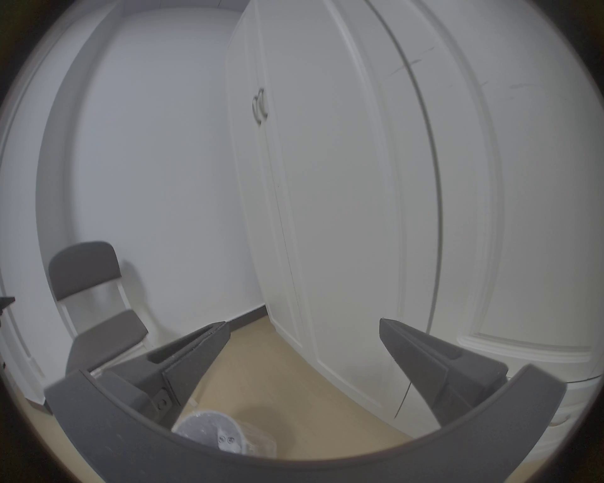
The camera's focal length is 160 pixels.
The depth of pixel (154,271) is 702 mm.
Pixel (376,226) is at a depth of 244 mm.
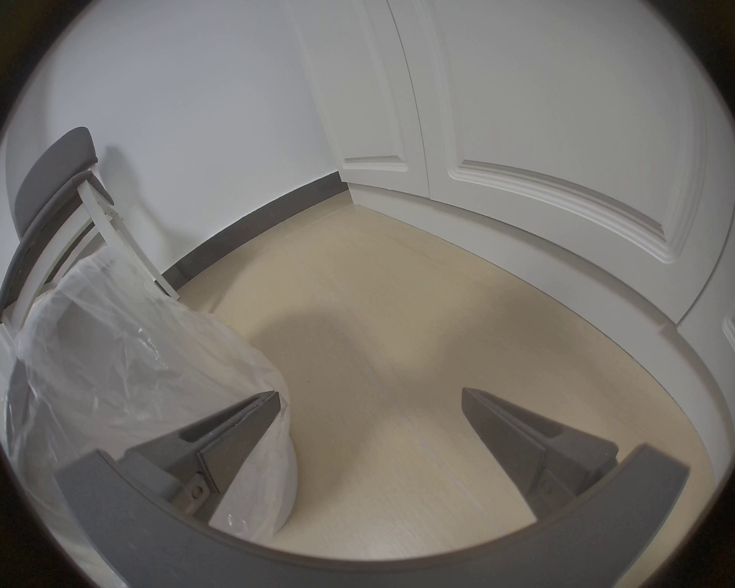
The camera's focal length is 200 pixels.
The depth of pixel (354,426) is 188 mm.
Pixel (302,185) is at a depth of 714 mm.
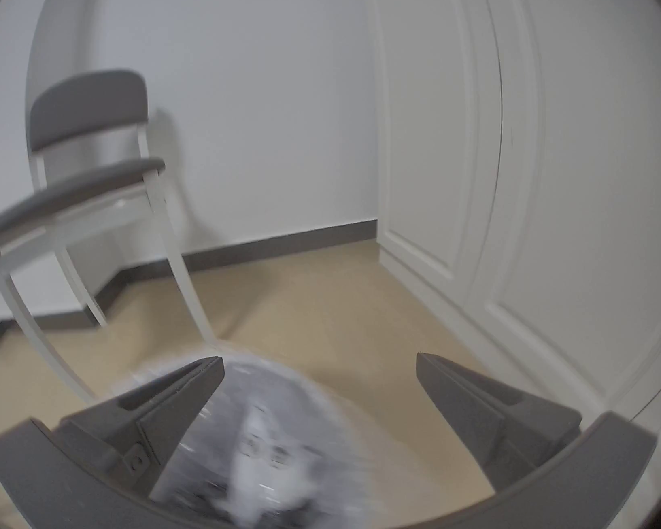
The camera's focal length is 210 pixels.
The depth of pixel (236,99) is 548 mm.
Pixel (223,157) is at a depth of 625 mm.
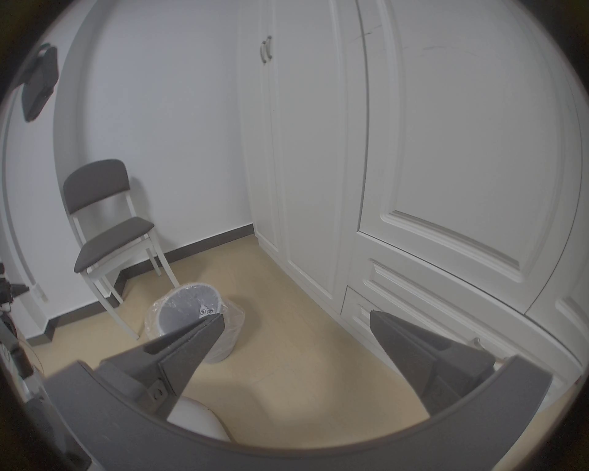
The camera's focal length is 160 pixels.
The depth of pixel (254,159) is 739 mm.
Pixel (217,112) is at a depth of 815 mm.
